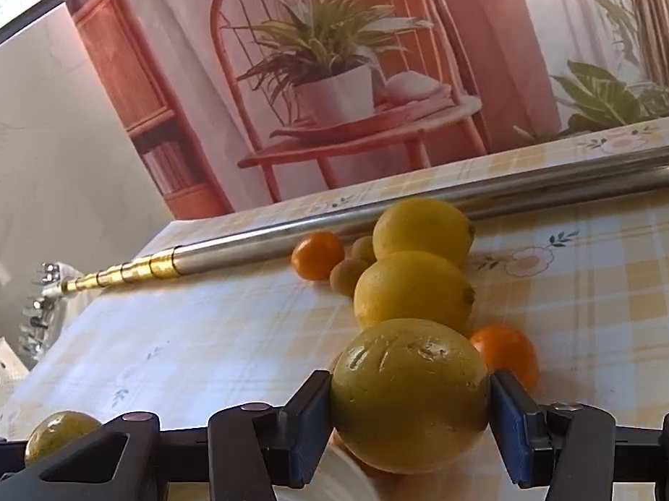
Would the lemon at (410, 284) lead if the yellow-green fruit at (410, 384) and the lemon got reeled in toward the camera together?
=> no
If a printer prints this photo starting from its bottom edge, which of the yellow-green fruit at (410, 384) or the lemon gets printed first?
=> the yellow-green fruit
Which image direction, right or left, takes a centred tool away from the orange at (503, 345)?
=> left
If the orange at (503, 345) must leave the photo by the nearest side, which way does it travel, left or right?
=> right
